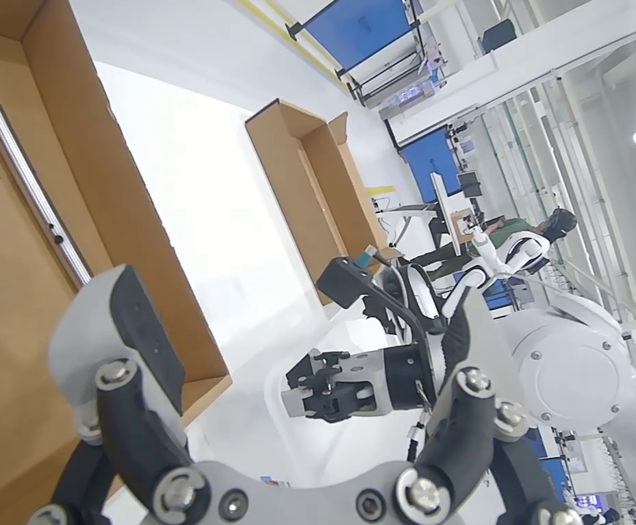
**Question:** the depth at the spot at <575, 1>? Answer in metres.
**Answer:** about 3.765 metres

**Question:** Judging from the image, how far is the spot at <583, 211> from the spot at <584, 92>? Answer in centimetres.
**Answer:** about 157.2 centimetres

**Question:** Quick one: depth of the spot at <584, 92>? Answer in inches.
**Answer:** about 172.5 inches

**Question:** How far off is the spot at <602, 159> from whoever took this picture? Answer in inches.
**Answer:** about 175.3 inches

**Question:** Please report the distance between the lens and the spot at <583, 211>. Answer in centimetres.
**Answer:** about 465.5 centimetres

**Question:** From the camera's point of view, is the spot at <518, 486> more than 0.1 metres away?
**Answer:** nope

